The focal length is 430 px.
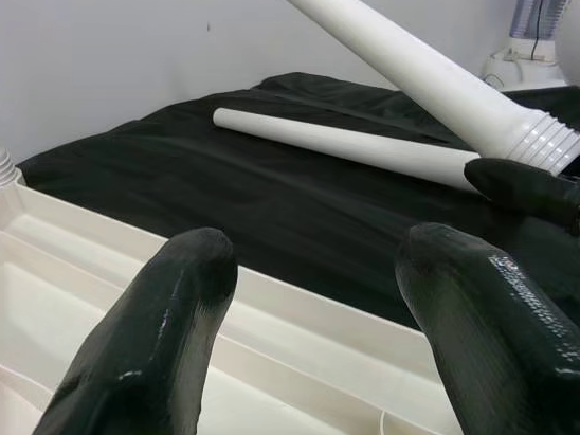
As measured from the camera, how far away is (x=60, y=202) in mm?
320

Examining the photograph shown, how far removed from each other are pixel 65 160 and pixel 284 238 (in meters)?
0.258

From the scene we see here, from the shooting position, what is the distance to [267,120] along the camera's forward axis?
0.467 metres

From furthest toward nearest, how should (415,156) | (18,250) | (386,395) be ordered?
(415,156) → (18,250) → (386,395)

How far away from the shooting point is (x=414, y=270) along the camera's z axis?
3.62 inches

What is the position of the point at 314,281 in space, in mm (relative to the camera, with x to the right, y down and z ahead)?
(16, 41, 283)

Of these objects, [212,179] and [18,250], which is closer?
[18,250]

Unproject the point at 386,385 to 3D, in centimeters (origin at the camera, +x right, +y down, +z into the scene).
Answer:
(4.8, 8.3, 21.6)

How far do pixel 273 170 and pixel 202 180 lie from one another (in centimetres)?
6.7

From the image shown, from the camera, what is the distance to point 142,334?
6.1 centimetres

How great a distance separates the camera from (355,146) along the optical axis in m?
0.413

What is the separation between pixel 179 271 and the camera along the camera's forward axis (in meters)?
0.075

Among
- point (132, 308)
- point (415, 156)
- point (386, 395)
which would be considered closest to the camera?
point (132, 308)

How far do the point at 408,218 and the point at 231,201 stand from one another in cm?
14.6

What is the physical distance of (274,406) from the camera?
8.48 inches

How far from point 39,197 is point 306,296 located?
22.9 centimetres

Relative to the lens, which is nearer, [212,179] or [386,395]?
[386,395]

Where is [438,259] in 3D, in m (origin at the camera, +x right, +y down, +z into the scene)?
(0.028, 0.008, 0.083)

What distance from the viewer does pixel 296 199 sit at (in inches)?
14.56

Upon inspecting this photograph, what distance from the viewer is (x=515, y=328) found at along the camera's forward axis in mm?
62

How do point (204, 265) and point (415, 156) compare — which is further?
point (415, 156)

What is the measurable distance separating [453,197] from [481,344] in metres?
0.318

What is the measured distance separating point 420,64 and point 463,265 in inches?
10.68
